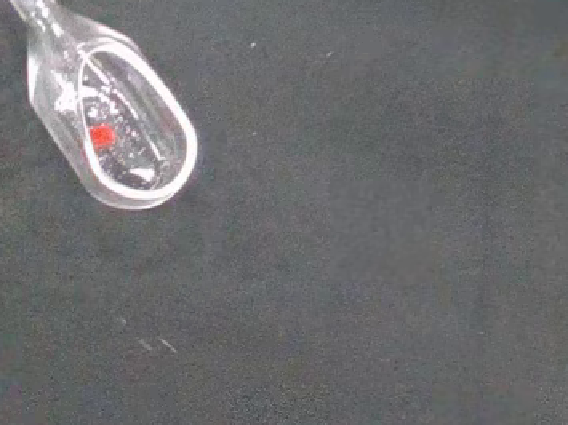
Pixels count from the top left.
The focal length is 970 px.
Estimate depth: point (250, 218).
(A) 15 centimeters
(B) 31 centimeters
B
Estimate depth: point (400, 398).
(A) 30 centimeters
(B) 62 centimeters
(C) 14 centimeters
A
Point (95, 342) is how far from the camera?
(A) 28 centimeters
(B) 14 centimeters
A
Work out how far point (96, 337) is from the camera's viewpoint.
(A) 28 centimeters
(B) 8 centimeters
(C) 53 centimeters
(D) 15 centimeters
A
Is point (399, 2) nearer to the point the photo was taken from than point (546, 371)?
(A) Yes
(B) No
B
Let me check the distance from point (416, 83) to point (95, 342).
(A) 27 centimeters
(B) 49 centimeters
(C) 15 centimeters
C
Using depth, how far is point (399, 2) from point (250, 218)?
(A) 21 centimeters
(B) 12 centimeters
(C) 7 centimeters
B
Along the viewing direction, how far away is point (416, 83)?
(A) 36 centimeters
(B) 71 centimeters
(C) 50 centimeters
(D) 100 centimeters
A
